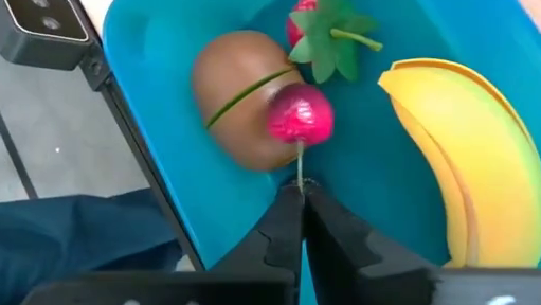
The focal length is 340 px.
Question: I'd like to know how much farther the surface at (x=327, y=153) is than the surface at (x=168, y=144) from where the camera is.
Answer: 2.7 centimeters

Question: Tell me which of the surface at (x=65, y=158) and the surface at (x=506, y=208) is more distant from the lens.
Answer: the surface at (x=65, y=158)

Question: Give the 3D distance separating the surface at (x=327, y=153) and the surface at (x=159, y=121).
Answer: 8.2 centimeters

Question: Which lies at a shorter distance from the camera: the surface at (x=383, y=109) or the surface at (x=491, y=30)?
Answer: the surface at (x=491, y=30)

Question: Could you work out the distance between the surface at (x=383, y=109) and the surface at (x=168, y=144)?
Answer: 9.8 centimeters

Question: In this picture, how far from the camera is the surface at (x=159, y=121)?
Answer: 14.7 centimeters

